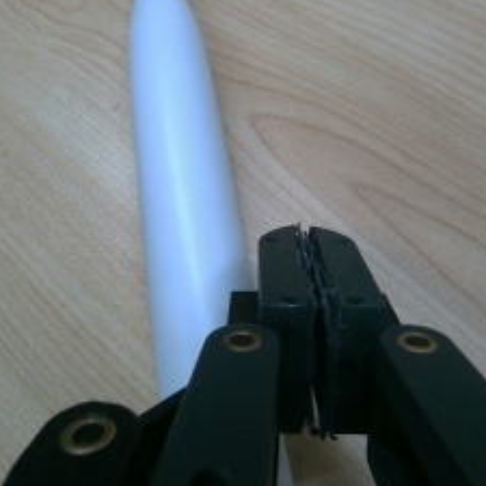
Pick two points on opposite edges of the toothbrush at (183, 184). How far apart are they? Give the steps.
True span ≈ 2.7 cm
Opposite edges: (138, 189), (232, 180)
Span in the image = sqrt((232 - 138)^2 + (189 - 180)^2) = 94 px
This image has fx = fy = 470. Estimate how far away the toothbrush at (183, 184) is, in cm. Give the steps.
Depth = focal length * true span / span in the image = 470 * 2.7 / 94 = 13.5 cm
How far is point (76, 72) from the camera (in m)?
0.160
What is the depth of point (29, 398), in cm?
11.8
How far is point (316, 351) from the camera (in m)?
0.080
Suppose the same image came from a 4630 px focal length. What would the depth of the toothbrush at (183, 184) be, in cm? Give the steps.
Depth = focal length * true span / span in the image = 4630 * 2.7 / 94 = 133.0 cm
